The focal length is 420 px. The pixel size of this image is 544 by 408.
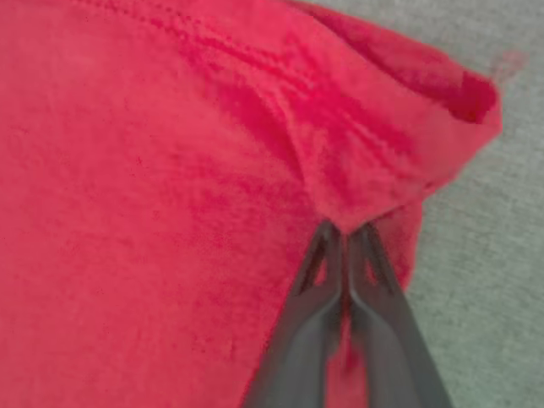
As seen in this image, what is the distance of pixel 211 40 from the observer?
108 millimetres

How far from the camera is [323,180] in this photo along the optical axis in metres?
0.102

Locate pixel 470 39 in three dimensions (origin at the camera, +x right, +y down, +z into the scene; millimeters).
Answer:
(51, -43, 99)

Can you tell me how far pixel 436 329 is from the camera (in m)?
0.104

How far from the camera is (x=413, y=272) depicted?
0.103 m

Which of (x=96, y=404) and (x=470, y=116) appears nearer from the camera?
(x=470, y=116)

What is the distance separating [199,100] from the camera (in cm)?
11.0

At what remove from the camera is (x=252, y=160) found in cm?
10.9

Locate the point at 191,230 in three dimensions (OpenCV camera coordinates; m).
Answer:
(-0.021, 0.007, 0.113)

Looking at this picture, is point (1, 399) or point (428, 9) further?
point (1, 399)

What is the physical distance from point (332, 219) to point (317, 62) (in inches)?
1.54

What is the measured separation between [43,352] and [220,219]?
0.061 meters

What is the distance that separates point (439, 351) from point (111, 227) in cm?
9.3

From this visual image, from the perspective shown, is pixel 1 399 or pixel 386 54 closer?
pixel 386 54

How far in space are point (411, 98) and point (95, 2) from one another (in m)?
0.084

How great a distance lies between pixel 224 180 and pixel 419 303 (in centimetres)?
6.1

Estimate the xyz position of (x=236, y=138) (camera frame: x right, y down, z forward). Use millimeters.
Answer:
(-9, -17, 109)

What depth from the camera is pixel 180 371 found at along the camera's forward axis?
0.115 m

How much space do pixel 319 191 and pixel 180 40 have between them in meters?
0.052

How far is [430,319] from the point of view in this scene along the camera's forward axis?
0.103 m

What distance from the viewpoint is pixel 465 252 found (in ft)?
0.331
